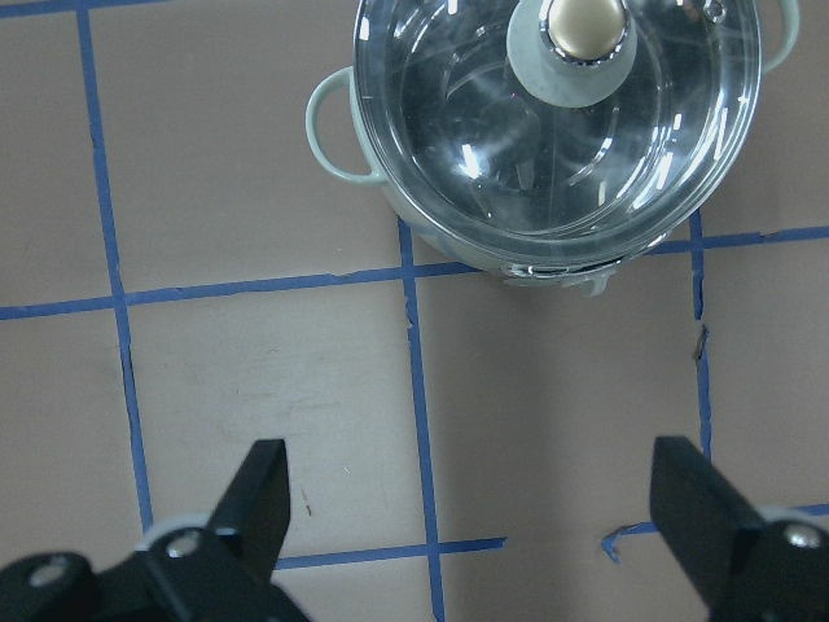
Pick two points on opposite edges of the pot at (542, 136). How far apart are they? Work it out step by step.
Actual span ≈ 25.5 cm
Edge pixels: (311, 147), (740, 147)
Span in pixels = 740 − 311 = 429 px
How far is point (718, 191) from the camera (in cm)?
49.5
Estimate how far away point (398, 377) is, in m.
0.504
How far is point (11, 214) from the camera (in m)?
0.488
